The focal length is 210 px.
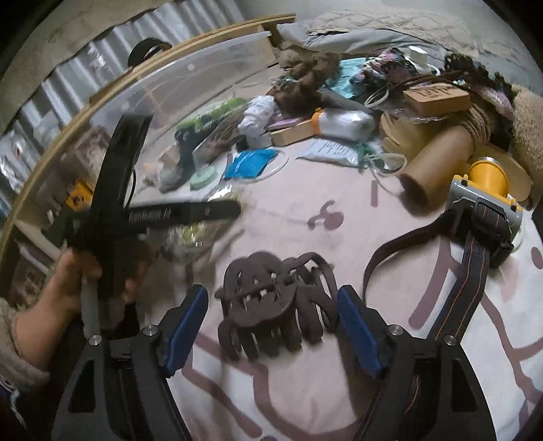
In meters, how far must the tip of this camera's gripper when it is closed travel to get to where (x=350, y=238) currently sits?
0.078

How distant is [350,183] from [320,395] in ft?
0.630

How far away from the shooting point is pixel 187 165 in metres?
0.352

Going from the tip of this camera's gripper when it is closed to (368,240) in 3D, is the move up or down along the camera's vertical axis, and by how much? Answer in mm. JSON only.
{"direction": "up", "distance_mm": 31}

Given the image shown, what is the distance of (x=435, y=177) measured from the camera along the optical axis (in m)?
0.134

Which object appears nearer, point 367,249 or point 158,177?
point 367,249

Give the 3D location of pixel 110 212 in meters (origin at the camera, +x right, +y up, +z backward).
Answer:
(-0.126, 0.016, -0.125)

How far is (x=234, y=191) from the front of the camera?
26.4cm

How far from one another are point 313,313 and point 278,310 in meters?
0.022

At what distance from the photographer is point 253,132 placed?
29.8 centimetres

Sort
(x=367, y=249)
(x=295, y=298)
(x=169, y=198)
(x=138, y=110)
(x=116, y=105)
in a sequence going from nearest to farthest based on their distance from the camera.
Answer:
(x=295, y=298), (x=367, y=249), (x=116, y=105), (x=138, y=110), (x=169, y=198)

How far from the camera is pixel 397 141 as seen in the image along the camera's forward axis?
0.578 feet

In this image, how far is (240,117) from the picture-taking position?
34.2 cm

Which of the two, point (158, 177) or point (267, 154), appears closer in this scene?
point (267, 154)

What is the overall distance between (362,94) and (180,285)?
1.031 ft

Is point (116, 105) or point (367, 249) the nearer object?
point (367, 249)

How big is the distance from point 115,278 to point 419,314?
0.243 m

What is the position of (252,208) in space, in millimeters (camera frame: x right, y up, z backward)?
(-23, 28, -229)

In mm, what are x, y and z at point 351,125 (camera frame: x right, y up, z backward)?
(95, 131, -219)

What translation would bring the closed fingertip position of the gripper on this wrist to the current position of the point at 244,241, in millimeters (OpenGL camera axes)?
(-29, 28, -71)

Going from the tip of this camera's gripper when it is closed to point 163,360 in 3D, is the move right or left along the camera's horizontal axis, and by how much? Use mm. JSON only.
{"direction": "left", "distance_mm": 43}

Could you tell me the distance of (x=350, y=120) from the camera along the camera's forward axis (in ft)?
0.714

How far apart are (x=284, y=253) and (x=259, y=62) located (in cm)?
40.2

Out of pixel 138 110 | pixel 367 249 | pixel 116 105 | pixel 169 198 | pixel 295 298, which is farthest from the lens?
pixel 169 198

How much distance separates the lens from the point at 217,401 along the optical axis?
0.367 ft

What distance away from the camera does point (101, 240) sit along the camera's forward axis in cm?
12.3
